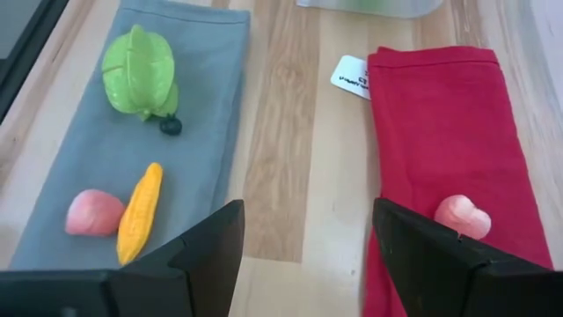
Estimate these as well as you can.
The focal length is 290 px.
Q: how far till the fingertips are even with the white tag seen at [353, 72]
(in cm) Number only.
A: 16.4
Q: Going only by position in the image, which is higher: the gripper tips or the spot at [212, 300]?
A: the gripper tips
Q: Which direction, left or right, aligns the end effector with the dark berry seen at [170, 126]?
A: left
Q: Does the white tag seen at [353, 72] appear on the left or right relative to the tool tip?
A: right
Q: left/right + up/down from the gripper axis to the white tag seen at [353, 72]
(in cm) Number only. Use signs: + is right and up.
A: (5.1, 4.0)
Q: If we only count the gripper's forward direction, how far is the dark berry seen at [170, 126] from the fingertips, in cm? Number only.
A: 10.5
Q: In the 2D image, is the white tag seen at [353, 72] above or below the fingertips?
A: above
